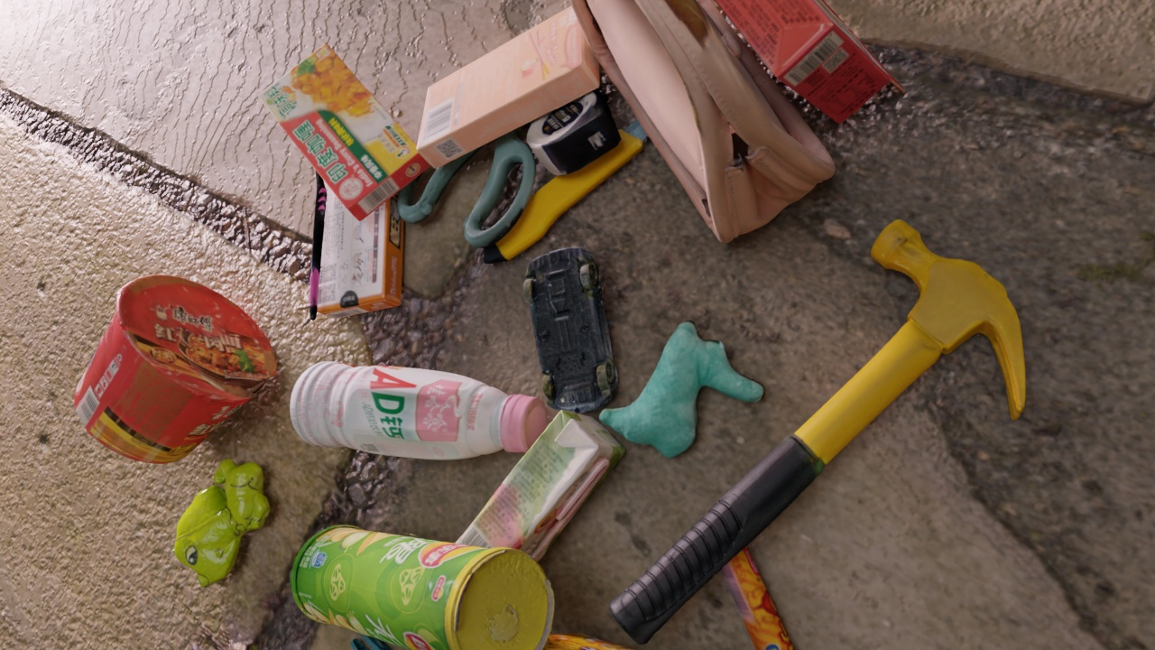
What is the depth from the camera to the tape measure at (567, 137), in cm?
62.4
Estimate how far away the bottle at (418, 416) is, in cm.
61.9
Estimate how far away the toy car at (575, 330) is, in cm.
59.6
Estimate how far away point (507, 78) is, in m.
0.640
